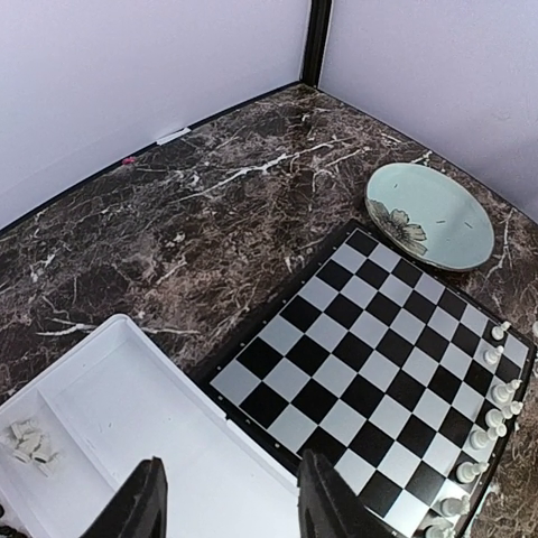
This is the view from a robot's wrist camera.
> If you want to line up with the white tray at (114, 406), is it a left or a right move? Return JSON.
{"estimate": "left"}
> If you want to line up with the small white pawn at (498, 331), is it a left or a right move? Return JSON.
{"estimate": "right"}
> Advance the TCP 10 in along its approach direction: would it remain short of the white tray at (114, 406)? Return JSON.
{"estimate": false}
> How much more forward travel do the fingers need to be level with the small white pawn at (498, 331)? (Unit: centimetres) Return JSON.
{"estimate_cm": 22.7}
